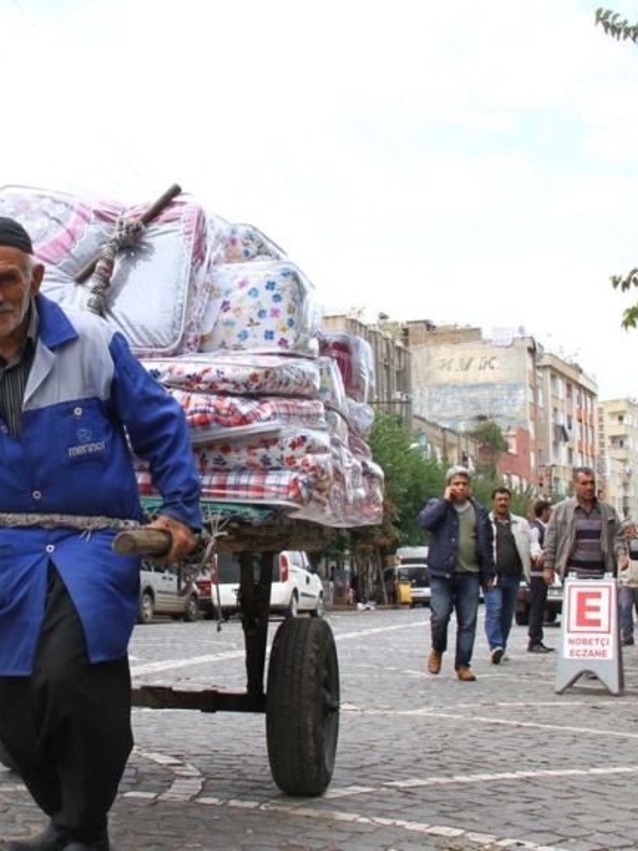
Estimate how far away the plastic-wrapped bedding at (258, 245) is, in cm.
585.5
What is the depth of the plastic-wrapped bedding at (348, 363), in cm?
641.4
